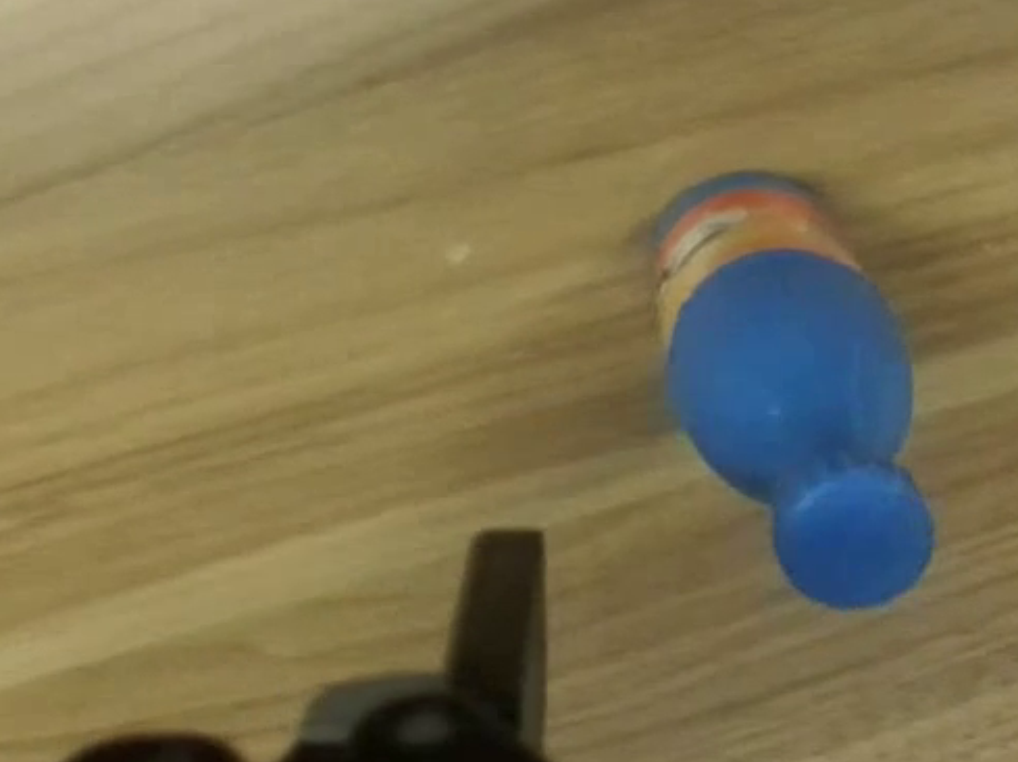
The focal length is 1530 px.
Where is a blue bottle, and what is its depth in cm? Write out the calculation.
Pixel: (785, 346)
Edges: (699, 454), (896, 325)
Span in pixels = sqrt((896 - 699)^2 + (454 - 325)^2) = 235 px
Real span: about 3.1 cm
Depth = focal length * real span / span in pixels = 1530 * 3.1 / 235 = 20.2 cm
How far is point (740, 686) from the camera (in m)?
0.30
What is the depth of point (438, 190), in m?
0.26
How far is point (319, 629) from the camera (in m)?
0.29
